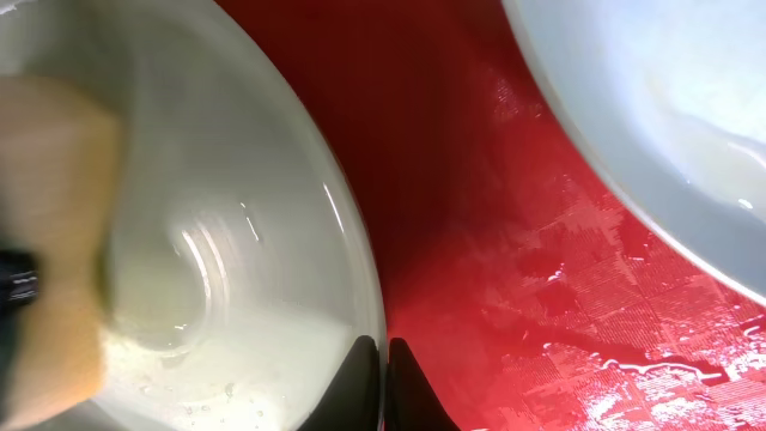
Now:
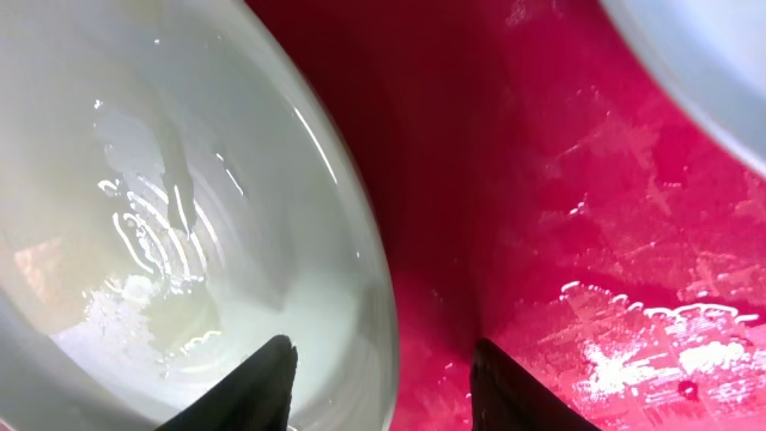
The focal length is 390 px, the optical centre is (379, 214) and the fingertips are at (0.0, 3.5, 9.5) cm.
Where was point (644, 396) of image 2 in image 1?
out of view
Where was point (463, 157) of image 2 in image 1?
[455, 226]
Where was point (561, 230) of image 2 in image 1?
[542, 294]
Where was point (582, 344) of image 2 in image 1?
[564, 396]
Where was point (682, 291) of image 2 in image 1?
[650, 351]
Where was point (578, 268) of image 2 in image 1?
[558, 328]
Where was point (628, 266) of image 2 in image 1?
[602, 327]
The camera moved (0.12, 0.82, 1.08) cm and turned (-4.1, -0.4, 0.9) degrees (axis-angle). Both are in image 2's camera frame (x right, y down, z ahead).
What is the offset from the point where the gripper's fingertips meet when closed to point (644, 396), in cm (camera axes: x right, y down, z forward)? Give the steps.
Match in image 1: out of view, so can't triangulate
Depth: about 8.9 cm
Right of the camera = (x - centre x) * depth / focal length = (644 - 379) * 8.9 / 390 = 6.0 cm
Down from the camera = (y - centre y) * depth / focal length = (396 - 214) * 8.9 / 390 = 4.2 cm
Offset = (right, down, depth) - fingertips = (6.0, 4.2, 8.9) - (0.0, 3.5, 9.5) = (6.0, 0.7, -0.6) cm
Between the fingers? no
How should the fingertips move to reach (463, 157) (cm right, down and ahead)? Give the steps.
Match in image 1: (455, 226)
Lens distortion: small
With the camera's turn undone = (455, 226) rotated by (4.1, 0.4, -0.9) degrees = (458, 197)
Disparity in y = 197 - 157 = 40 px
Pixels from centre = 197 - 214 = -17 px
Depth = (focal length * move down - pixels from centre * move ahead) / disparity = (390 * 0.82 - (-17) * 1.08) / 40 = (319.8 - (-18.36)) / 40 = 338.16 / 40 = 8.5 cm
Right of the camera = (x - centre x) * depth / focal length = (463 - 379) * 8.5 / 390 = 1.8 cm
Down from the camera = (y - centre y) * depth / focal length = (157 - 214) * 8.5 / 390 = -1.2 cm
Offset = (right, down, depth) - fingertips = (1.8, -1.2, 8.5) - (0.0, 3.5, 9.5) = (1.8, -4.7, -1.0) cm
Between the fingers? no
